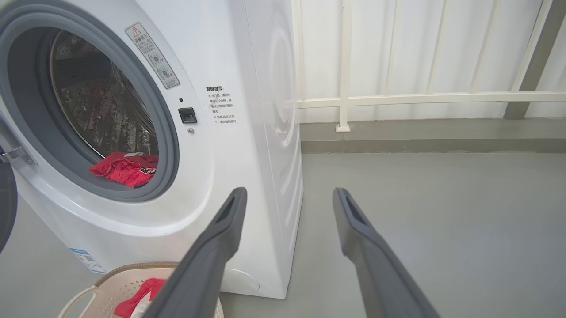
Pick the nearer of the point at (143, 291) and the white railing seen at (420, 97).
The point at (143, 291)

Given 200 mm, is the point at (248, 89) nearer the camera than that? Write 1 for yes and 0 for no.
0

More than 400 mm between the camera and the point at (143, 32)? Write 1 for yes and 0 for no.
0

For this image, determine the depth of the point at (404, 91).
92.3 cm

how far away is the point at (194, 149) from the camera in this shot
31.4 cm

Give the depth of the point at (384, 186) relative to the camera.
76.5 cm

